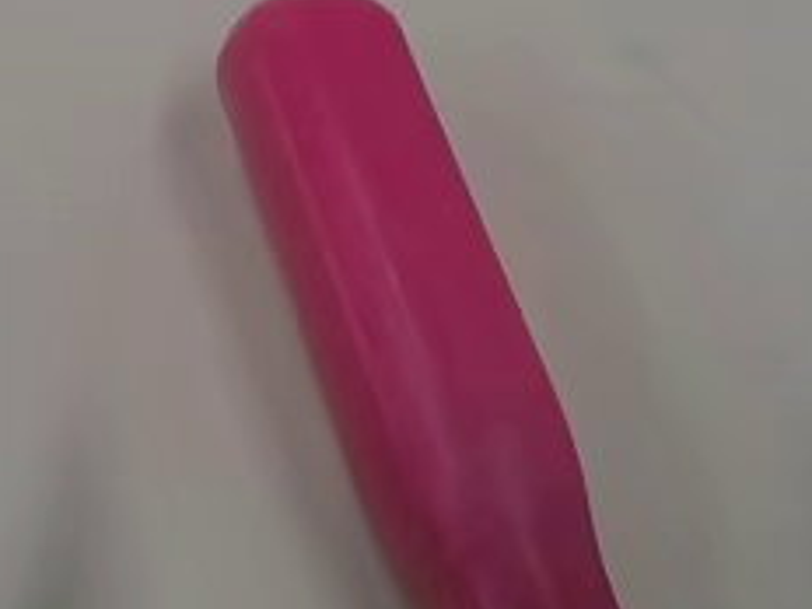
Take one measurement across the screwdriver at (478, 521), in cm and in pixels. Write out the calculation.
Real size ~ 2.0 cm
Edges: (389, 556), (581, 482)
Size in pixels = sqrt((581 - 389)**2 + (556 - 482)**2) = 206 px
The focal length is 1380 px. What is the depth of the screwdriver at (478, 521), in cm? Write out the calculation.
Depth = focal length * real size / size in pixels = 1380 * 2.0 / 206 = 13.4 cm
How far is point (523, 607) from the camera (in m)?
0.127
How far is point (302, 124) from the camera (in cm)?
14.9
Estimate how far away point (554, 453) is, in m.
0.134
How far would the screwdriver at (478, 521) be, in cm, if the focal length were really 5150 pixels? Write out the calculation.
Depth = focal length * real size / size in pixels = 5150 * 2.0 / 206 = 50.0 cm
